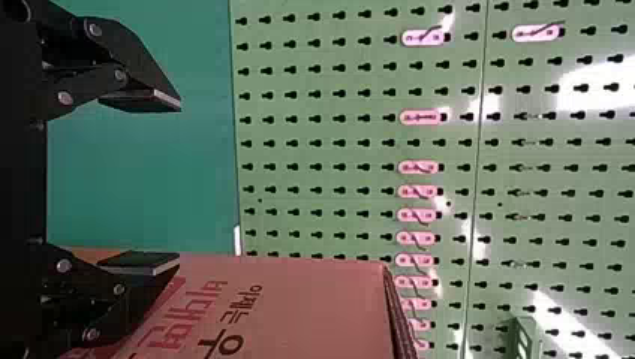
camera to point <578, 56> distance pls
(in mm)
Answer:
571 millimetres
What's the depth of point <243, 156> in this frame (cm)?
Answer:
70.0 centimetres
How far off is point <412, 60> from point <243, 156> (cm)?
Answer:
39.4 centimetres
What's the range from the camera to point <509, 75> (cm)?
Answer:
59.4 centimetres
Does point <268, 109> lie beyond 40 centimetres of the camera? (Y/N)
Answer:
Y
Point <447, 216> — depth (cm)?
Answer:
66.6 centimetres
